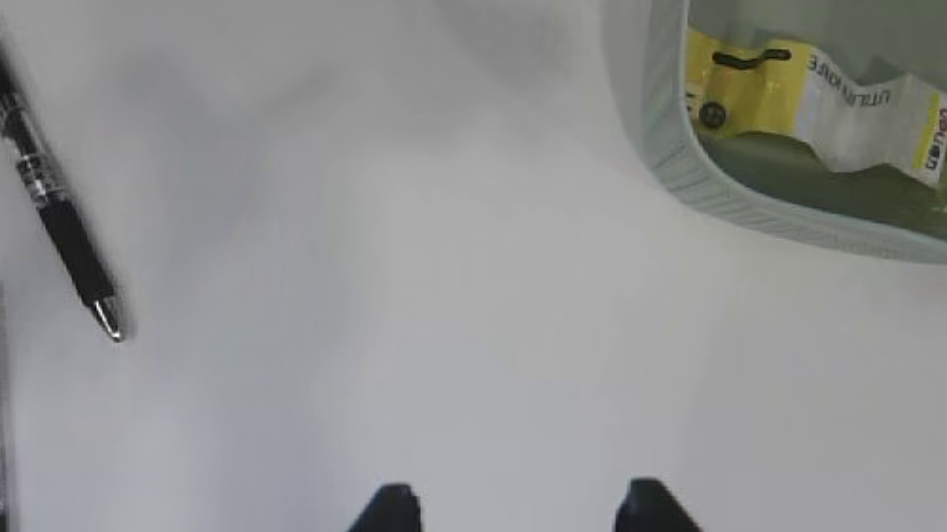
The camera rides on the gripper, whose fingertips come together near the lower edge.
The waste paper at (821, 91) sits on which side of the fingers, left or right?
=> Confirmed: right.
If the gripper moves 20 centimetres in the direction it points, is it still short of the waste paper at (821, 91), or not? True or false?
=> true
